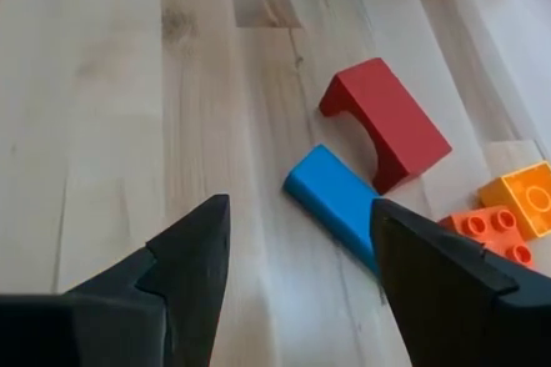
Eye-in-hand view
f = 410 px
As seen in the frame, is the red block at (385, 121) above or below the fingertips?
The red block at (385, 121) appears above the fingertips in the frame.

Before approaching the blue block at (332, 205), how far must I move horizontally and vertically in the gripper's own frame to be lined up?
Move 0.8 inches right and 1.3 inches down.

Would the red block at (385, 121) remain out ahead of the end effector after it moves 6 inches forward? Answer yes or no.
no

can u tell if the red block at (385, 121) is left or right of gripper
Hmm, right.

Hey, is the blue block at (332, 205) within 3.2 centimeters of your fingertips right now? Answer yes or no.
no

